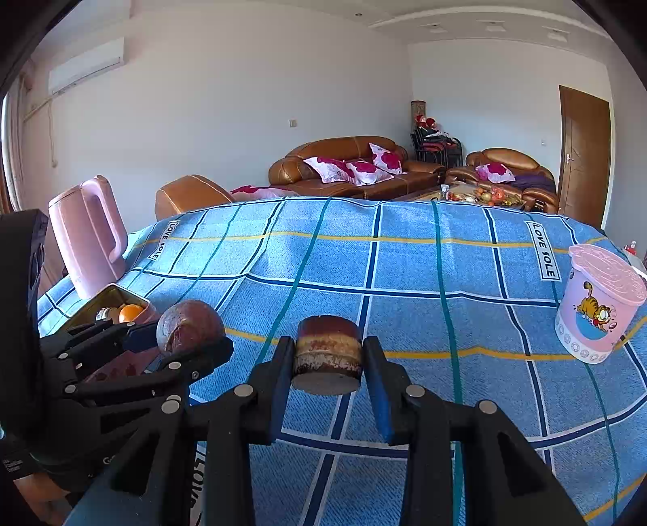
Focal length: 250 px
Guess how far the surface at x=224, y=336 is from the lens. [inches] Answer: About 5.9 in
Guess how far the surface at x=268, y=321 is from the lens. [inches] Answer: About 9.1 in
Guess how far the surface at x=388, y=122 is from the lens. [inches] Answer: About 124.8 in
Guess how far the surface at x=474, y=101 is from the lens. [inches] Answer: About 101.5 in
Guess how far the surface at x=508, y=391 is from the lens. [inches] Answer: About 5.1 in
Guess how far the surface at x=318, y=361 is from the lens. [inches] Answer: About 3.9 in
